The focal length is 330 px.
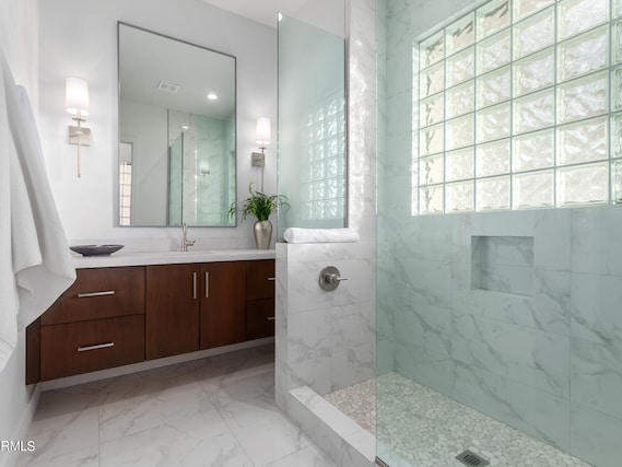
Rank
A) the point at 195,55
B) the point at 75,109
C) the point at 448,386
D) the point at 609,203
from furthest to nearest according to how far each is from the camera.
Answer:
the point at 195,55 > the point at 75,109 > the point at 448,386 > the point at 609,203

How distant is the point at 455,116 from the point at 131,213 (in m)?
2.13

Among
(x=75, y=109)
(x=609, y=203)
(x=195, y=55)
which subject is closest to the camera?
(x=609, y=203)

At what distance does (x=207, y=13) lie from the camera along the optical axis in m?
2.59

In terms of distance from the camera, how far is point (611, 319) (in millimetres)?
1164

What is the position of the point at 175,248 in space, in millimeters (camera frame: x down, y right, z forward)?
(115, -1025, 2460)

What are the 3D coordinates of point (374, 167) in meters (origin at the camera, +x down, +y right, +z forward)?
(-0.43, 0.42, 2.15)

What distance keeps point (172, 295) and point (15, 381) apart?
0.74 metres

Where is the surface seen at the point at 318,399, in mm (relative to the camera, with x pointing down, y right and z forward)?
(844, 38, 1661)

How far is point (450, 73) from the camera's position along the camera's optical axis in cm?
161

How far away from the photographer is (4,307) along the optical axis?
0.79m

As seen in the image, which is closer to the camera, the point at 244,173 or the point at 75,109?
the point at 75,109

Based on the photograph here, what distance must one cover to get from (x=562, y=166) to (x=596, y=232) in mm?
270

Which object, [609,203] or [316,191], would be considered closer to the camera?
[609,203]

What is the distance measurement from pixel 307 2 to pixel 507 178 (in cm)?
210

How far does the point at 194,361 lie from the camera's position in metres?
2.44

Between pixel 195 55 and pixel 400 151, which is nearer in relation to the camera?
pixel 400 151

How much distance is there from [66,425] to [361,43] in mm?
2745

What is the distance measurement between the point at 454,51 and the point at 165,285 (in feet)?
6.45

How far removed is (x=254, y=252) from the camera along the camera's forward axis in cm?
231

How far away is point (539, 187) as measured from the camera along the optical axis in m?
1.31

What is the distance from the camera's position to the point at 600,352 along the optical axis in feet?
3.90

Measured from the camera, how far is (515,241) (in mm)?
1374
